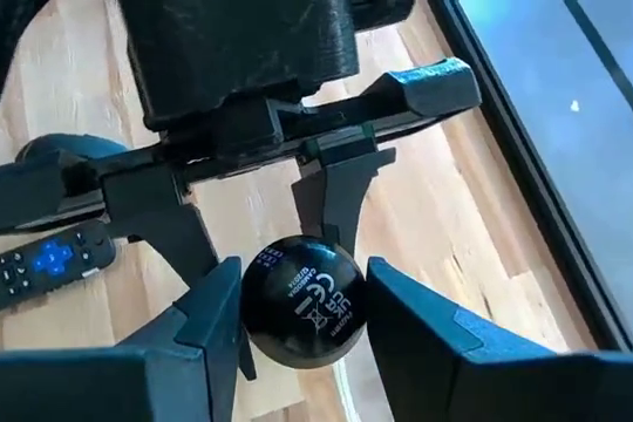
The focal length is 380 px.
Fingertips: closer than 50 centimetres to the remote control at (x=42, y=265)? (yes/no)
yes

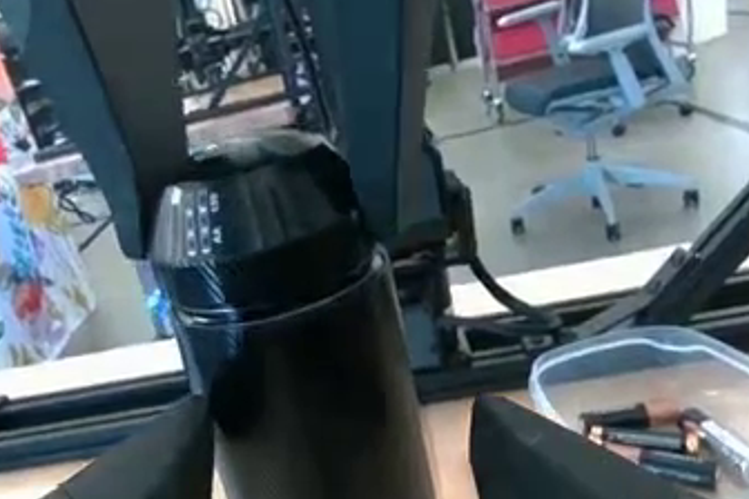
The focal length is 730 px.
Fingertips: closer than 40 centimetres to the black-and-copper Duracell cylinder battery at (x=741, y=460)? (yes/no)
yes

